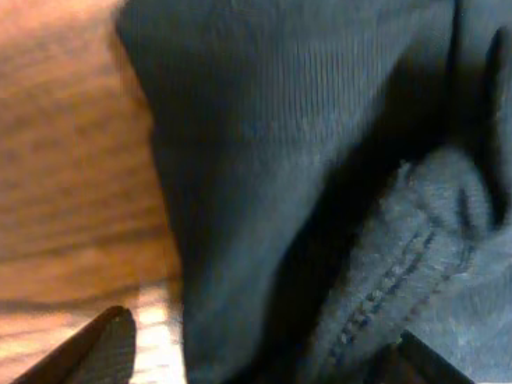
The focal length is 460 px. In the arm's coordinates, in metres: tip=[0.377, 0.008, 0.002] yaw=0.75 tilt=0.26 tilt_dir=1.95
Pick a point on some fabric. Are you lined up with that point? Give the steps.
Fabric: at (416, 74)
Going straight down, the gripper lands at: (247, 325)
Gap right in the image ≈ 0.035 m
Gap up in the image ≈ 0.054 m
Image right, in the arm's axes = (cos(yaw), sin(yaw)) = (cos(0.75), sin(0.75)) = (0.732, 0.682)
Image up, in the arm's axes = (-sin(yaw), cos(yaw)) = (-0.682, 0.732)
Move = gap right × image right + gap up × image up = 0.035 × (0.732, 0.682) + 0.054 × (-0.682, 0.732) = (-0.011, 0.063) m
Target = tip + move = (0.377, 0.008) + (-0.011, 0.063) = (0.366, 0.071) m
Distance to move = √((-0.011)² + 0.063²) = 0.064 m
Lined up (within 0.02 m)? 0.064 ≥ 0.02, so no
